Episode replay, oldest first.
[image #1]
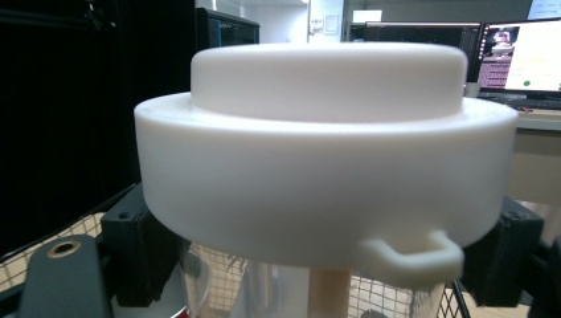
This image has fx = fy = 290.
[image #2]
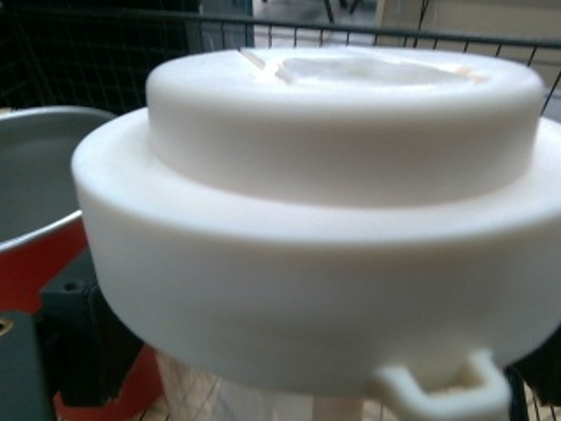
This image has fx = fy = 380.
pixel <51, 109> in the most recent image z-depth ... 0.16 meters.
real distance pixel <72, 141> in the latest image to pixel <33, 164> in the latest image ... 0.02 meters.
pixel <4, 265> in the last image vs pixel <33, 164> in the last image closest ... Pixel <4, 265> in the last image.
